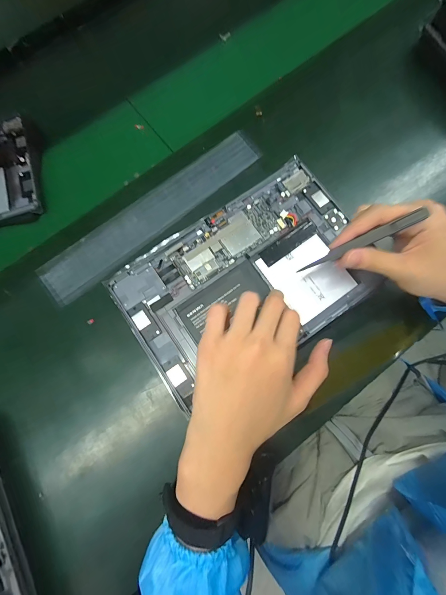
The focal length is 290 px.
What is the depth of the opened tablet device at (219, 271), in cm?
30.2
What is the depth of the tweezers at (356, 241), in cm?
24.8
